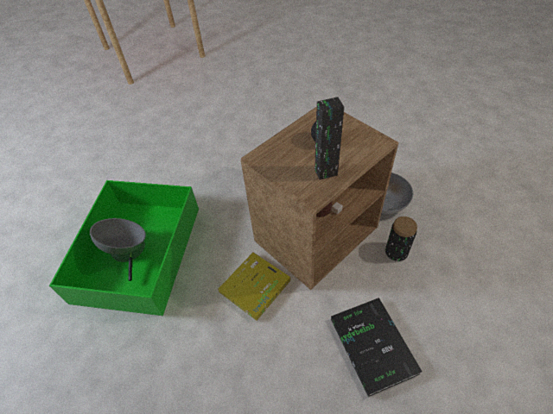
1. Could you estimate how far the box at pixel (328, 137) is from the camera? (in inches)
approx. 34.3 in
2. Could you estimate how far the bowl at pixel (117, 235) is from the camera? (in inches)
approx. 50.4 in
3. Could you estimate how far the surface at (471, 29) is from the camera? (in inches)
approx. 81.2 in
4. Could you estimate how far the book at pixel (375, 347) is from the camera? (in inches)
approx. 41.9 in
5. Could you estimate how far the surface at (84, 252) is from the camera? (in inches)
approx. 49.8 in
